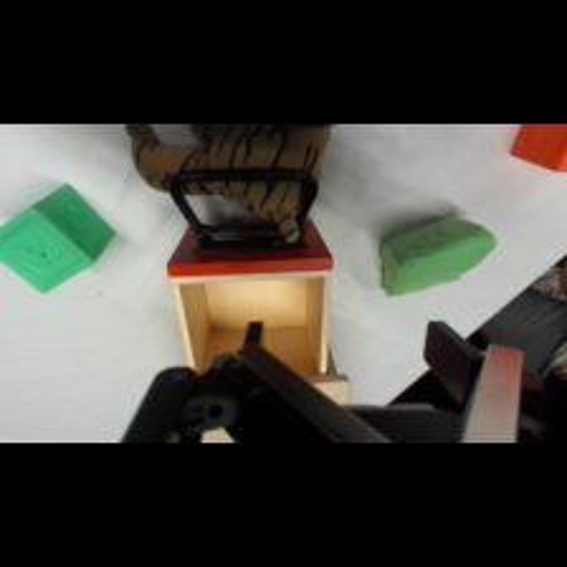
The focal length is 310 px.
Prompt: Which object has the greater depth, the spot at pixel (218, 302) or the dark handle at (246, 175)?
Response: the spot at pixel (218, 302)

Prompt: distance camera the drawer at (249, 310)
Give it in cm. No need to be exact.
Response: 33 cm

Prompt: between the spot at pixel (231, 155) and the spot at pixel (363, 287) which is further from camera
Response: the spot at pixel (363, 287)

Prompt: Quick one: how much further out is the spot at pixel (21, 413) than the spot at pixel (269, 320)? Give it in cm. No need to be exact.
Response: 8 cm

